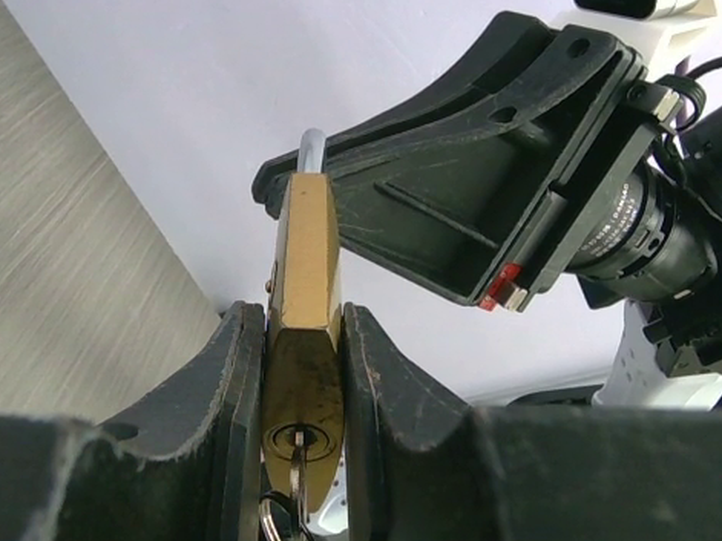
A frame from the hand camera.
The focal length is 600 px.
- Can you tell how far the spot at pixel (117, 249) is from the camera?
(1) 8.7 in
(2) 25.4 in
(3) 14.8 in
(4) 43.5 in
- 2
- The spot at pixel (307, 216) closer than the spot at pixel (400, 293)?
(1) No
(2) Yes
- 2
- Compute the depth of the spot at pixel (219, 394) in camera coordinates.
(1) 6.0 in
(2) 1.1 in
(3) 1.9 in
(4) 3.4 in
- 4
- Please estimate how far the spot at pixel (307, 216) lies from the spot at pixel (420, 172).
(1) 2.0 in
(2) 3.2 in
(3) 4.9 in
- 2
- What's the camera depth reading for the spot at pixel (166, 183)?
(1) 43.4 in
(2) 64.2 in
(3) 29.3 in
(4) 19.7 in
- 3
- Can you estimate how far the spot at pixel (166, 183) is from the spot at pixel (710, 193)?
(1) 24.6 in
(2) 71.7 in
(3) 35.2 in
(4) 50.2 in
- 1
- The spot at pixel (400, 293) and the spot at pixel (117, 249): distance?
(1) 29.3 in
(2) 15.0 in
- 2
